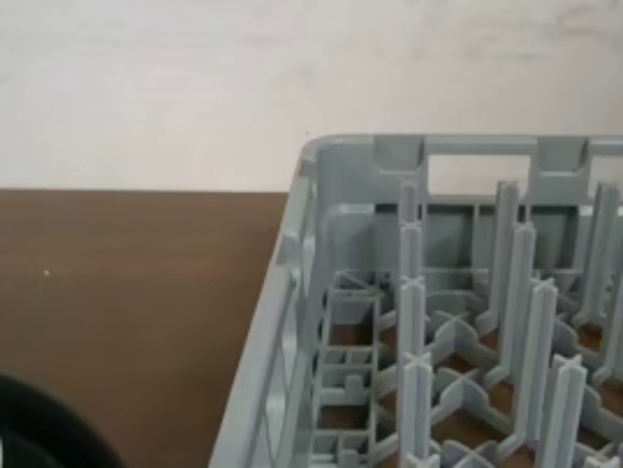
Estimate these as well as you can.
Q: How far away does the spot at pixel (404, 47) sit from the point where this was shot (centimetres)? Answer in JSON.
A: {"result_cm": 57.9}
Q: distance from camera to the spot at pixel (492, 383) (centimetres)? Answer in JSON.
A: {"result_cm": 37.2}
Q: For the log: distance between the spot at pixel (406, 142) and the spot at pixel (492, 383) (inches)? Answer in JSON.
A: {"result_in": 5.9}
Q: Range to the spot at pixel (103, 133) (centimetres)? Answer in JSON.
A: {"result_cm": 64.0}
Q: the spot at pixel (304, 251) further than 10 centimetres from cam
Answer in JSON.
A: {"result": true}
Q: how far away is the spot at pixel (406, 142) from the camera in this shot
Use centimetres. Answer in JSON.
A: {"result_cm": 44.2}
